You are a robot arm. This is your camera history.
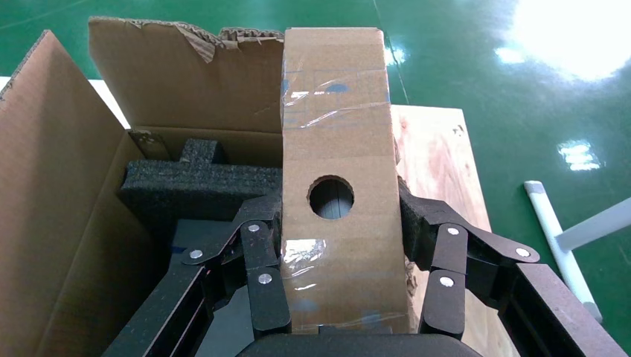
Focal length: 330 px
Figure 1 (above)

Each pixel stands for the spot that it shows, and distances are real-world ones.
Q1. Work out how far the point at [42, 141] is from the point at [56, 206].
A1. 0.06 m

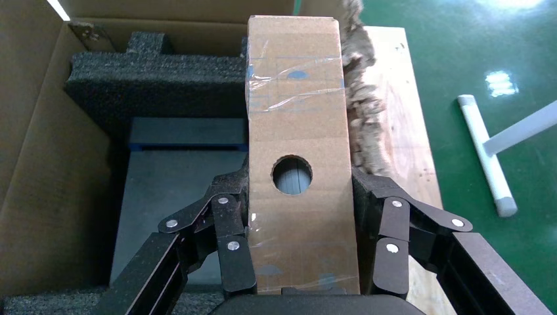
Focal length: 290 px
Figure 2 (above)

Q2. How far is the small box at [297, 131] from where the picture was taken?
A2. 0.14 m

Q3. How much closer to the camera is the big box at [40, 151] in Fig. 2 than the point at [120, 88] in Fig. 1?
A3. 0.06 m

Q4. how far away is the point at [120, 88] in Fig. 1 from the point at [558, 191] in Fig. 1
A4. 1.48 m

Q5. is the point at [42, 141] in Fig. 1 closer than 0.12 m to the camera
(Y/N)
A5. N

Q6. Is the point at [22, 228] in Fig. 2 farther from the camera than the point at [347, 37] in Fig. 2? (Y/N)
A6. Y

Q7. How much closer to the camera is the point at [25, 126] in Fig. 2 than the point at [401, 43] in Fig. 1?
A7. 1.27 m

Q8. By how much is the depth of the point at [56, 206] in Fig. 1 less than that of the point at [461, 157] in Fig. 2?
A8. 0.84 m

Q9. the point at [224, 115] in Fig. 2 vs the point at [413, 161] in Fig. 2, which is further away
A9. the point at [413, 161] in Fig. 2

